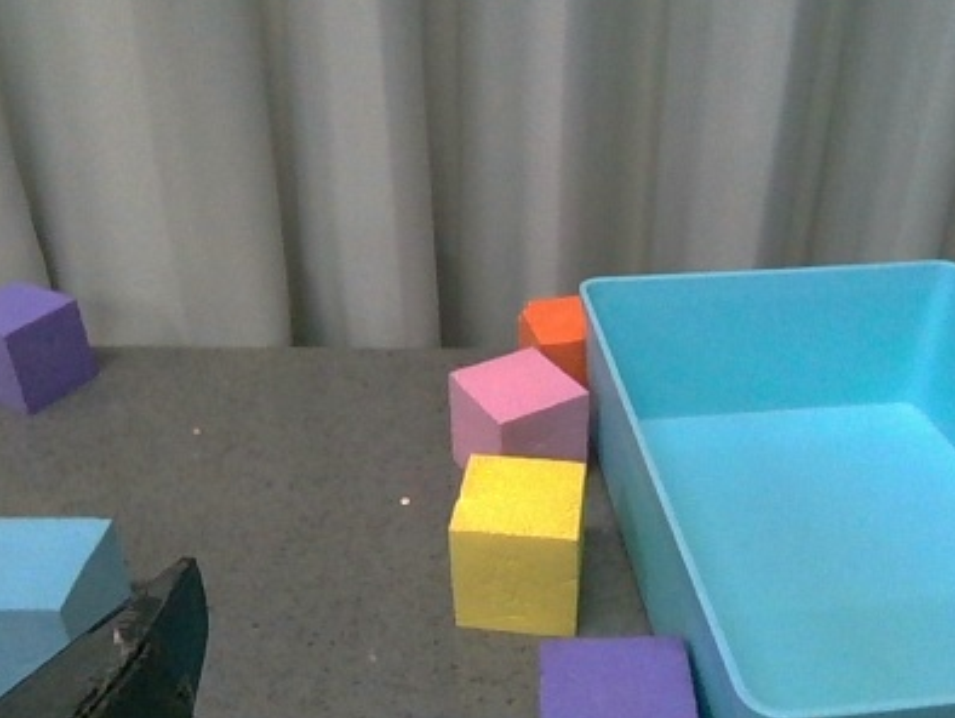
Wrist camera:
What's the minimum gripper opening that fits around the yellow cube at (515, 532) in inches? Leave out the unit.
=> 2.4
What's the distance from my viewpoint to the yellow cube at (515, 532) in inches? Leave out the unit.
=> 17.0
